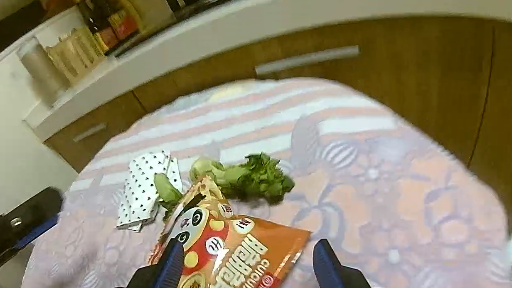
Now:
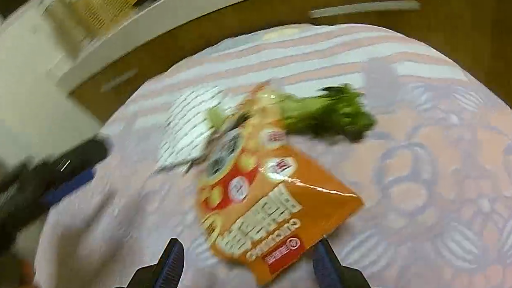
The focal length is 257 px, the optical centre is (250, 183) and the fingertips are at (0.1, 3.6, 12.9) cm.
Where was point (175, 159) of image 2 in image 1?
[130, 219]
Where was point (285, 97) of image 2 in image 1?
[216, 165]
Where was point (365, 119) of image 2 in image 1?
[283, 183]
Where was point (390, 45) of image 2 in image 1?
[322, 101]
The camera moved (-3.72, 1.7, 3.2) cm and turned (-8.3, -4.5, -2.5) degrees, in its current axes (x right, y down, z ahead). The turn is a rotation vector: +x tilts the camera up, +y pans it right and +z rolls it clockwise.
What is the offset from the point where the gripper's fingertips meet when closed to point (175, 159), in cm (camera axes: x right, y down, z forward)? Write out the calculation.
In image 1: (130, 219)
Lens distortion: too large to triangulate
Estimated depth ≈ 21.3 cm
Right of the camera ≈ -6.5 cm
Down from the camera ≈ -2.0 cm
From the fingertips = (right, down, depth) - fingertips = (-6.5, -2.0, 21.3) - (0.1, 3.6, 12.9) = (-6.6, -5.6, 8.4) cm
Between the fingers? no
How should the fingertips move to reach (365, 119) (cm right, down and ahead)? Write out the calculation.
In image 1: (283, 183)
Lens distortion: too large to triangulate
Estimated depth ≈ 15.0 cm
Right of the camera ≈ 7.4 cm
Down from the camera ≈ -4.1 cm
From the fingertips = (right, down, depth) - fingertips = (7.4, -4.1, 15.0) - (0.1, 3.6, 12.9) = (7.3, -7.7, 2.1) cm
Between the fingers? no
